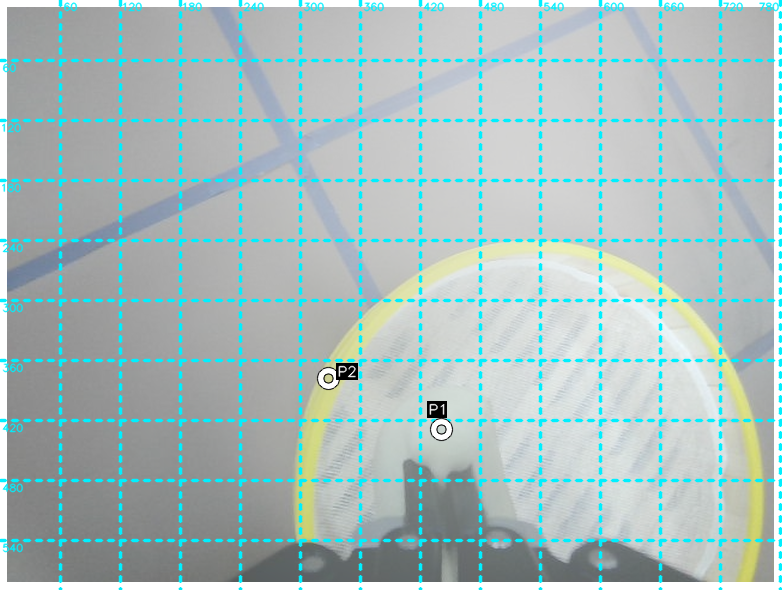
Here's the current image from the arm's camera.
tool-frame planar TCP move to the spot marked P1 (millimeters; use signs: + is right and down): (+0, -23)
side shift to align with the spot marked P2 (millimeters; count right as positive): -40
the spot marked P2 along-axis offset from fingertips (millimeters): 73
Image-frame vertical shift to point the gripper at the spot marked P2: up
